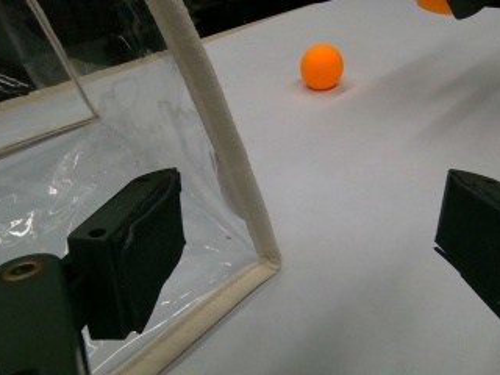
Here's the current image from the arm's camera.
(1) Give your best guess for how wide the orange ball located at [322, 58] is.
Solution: approx. 3.8 centimeters
